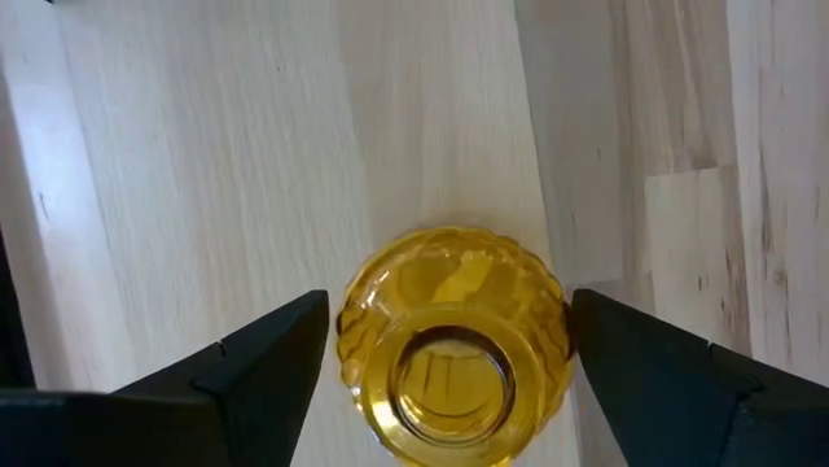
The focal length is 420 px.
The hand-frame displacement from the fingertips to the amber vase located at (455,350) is 1 millimetre to the left, 3 millimetres down and 13 millimetres back.
